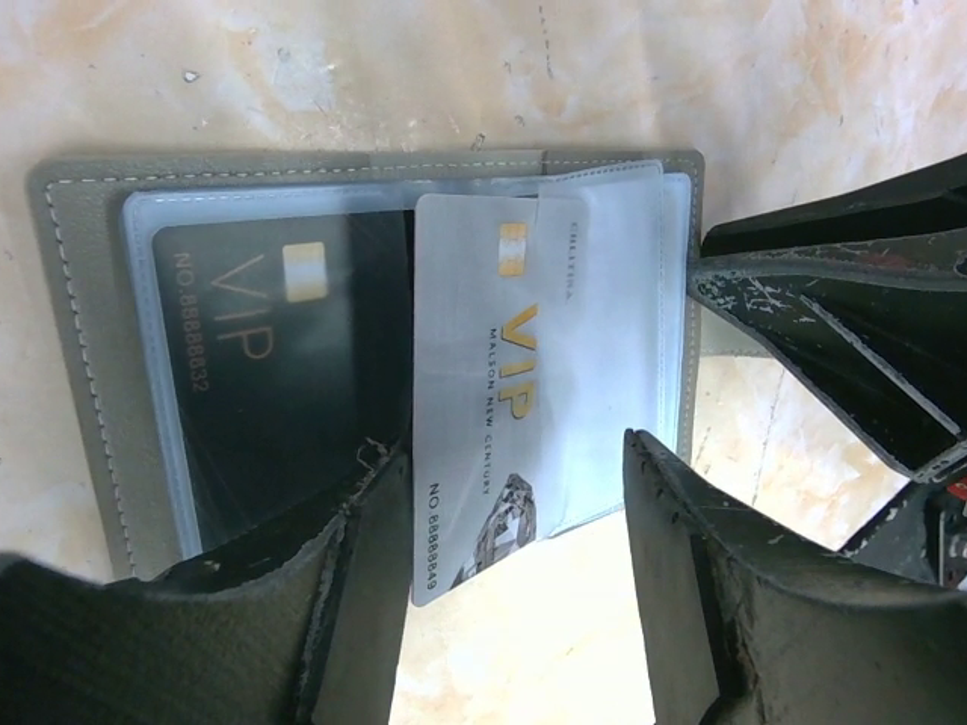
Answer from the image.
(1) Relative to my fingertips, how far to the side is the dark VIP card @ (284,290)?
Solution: 4.6 centimetres to the left or so.
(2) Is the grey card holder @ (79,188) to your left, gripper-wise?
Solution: yes
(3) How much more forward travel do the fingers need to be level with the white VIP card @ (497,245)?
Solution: The white VIP card @ (497,245): 2.8 centimetres.
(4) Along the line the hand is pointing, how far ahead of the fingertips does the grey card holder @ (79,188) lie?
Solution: 1.3 centimetres more.
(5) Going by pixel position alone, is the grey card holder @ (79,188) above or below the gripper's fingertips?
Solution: The grey card holder @ (79,188) appears above the gripper's fingertips in the image.
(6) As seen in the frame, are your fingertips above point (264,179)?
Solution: No.
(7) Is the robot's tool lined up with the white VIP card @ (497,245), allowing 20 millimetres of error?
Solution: no
